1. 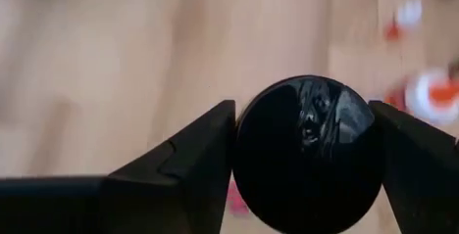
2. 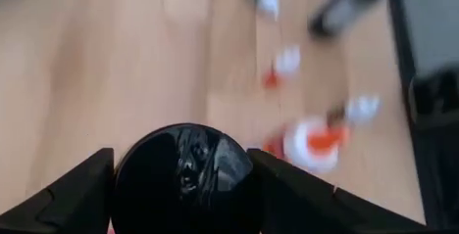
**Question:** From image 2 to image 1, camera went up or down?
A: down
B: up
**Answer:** A

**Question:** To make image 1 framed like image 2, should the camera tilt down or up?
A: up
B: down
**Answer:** A

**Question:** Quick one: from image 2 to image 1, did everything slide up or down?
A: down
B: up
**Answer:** B

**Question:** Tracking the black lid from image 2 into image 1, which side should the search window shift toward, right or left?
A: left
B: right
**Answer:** B

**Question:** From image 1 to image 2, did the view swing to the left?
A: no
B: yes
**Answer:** A

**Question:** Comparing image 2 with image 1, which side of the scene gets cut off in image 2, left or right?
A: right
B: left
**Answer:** B

